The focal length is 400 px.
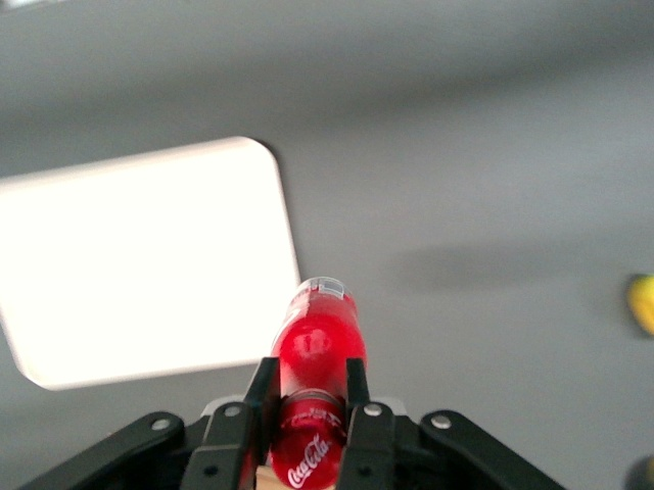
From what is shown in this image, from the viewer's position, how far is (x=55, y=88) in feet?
1.425

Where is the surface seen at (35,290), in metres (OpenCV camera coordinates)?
(-0.368, 0.056, 0.484)

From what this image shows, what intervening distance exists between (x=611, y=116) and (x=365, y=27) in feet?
0.934

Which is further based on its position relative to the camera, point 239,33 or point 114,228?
point 114,228

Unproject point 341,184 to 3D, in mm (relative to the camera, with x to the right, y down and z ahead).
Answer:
(12, -70, 449)

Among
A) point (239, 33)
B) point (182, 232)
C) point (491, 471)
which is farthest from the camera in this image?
point (182, 232)

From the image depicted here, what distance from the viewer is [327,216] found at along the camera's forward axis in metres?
0.457

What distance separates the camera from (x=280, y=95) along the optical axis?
430mm

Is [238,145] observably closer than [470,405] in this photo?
Yes

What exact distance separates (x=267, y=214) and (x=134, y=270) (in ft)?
0.585

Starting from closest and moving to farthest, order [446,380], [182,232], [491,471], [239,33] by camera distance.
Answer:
[491,471] < [239,33] < [182,232] < [446,380]

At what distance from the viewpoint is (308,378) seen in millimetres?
160

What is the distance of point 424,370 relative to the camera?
0.494 meters

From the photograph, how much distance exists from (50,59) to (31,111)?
0.205ft

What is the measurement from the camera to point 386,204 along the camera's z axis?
45.2 cm

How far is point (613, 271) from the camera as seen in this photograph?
461 millimetres

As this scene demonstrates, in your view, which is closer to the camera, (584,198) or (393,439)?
(393,439)

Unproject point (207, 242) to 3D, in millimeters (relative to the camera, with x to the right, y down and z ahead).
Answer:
(-146, -4, 464)

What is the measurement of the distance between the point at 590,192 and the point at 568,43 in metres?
0.162

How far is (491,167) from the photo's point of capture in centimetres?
44.0

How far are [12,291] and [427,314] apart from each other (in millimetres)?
514

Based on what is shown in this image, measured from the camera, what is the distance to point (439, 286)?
1.543ft

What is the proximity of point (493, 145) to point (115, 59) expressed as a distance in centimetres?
42.5
